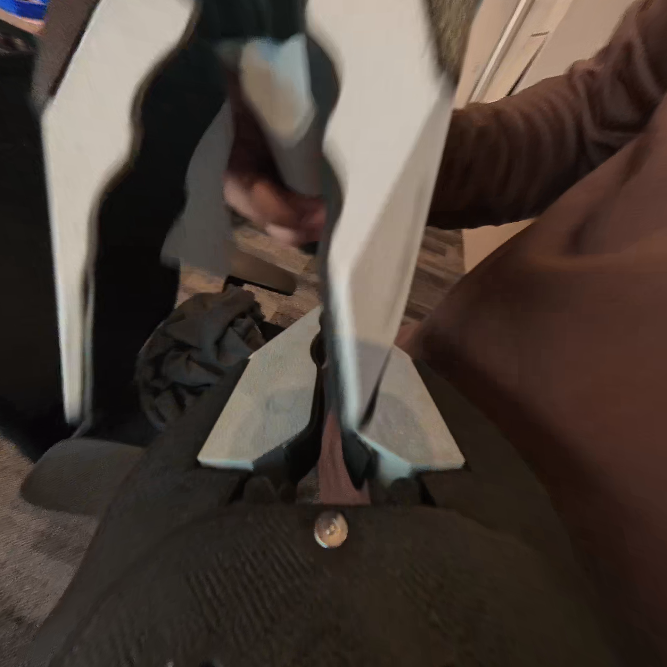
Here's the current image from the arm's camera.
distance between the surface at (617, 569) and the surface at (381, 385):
9 centimeters
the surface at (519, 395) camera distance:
12 centimeters
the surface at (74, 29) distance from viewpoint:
7 centimeters
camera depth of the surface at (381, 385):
9 centimeters
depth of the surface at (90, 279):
10 centimeters
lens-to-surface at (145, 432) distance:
59 centimeters
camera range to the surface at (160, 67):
6 centimeters
